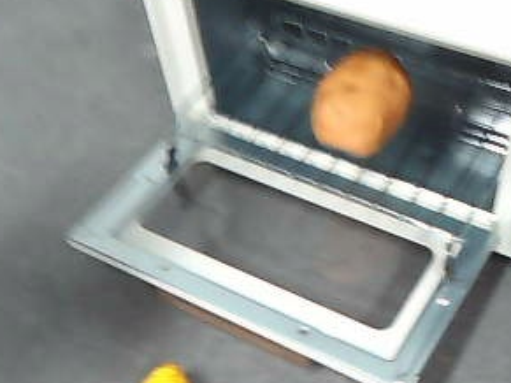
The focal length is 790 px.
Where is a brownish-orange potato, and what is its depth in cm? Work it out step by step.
Location: (360, 104)
Edges: (344, 152), (378, 50)
Span in the image = √((378 - 344)² + (152 - 50)²) = 108 px
Real span ≈ 7.7 cm
Depth = focal length × real span / span in the image = 790 × 7.7 / 108 = 56.3 cm
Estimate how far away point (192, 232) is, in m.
0.670
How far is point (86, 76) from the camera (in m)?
0.788
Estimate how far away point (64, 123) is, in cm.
75.2
